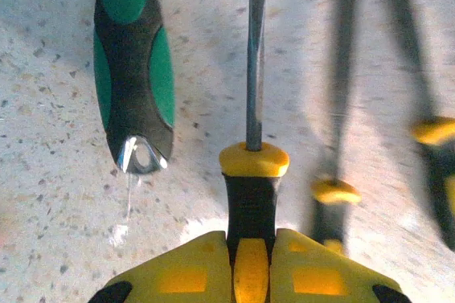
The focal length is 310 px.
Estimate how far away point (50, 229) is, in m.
0.123
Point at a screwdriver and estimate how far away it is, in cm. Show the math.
Location: (132, 59)
Edges: (94, 61), (168, 54)
Size in the image = √((168 − 94)² + (61 − 54)²) = 74 px
Real size ≈ 2.2 cm
Distance from the camera = focal length × real size ÷ size in the image = 310 × 2.2 ÷ 74 = 9.2 cm
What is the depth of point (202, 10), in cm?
10.6
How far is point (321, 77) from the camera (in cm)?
11.6
